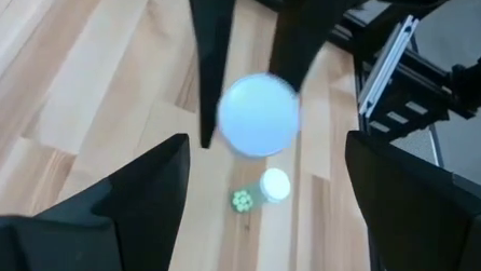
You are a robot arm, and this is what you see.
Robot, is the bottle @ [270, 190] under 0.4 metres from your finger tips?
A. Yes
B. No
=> A
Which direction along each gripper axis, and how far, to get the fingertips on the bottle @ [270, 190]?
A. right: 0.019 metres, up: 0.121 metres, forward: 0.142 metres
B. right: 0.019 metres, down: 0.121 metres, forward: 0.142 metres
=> B
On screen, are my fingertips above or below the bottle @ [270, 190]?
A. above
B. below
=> A
